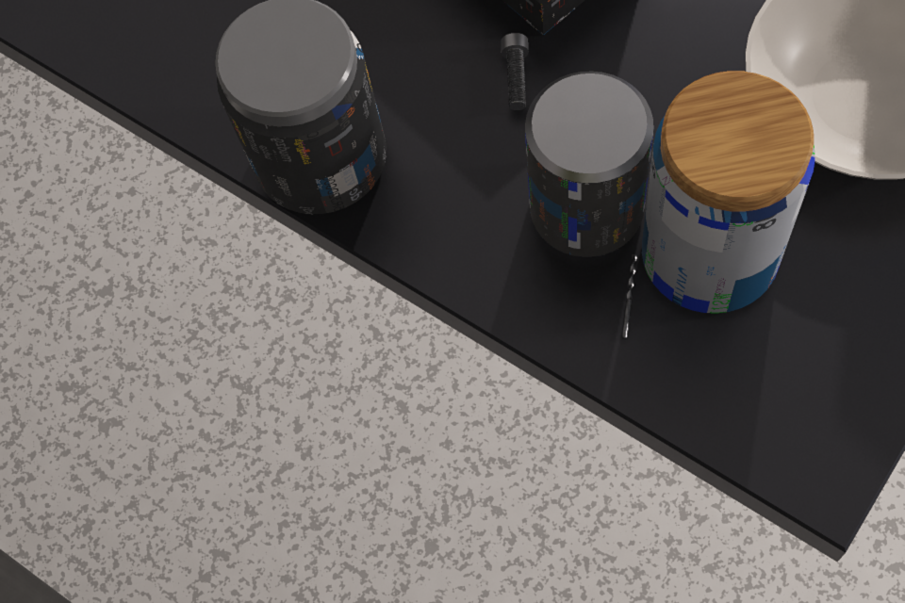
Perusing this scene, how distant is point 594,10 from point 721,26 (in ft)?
0.288

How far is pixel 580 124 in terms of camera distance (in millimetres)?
766

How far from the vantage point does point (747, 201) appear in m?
0.692

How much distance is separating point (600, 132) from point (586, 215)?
0.181 feet

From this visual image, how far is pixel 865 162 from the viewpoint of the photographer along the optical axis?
85.2 cm

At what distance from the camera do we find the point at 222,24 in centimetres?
94.5

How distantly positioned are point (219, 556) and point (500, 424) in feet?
1.195

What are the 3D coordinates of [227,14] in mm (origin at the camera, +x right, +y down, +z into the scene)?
(-160, -204, 948)

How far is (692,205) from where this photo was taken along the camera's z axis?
0.712 metres

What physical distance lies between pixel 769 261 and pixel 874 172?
11.4 centimetres

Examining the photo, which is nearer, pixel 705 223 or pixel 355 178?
pixel 705 223

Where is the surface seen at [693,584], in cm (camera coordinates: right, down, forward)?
(27.1, 31.9, 150.0)

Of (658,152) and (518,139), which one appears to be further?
(518,139)

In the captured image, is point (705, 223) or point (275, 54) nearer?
point (705, 223)

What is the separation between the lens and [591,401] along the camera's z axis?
0.824 m

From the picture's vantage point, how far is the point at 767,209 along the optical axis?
70.6 centimetres

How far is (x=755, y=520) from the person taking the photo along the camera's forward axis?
59.93 inches
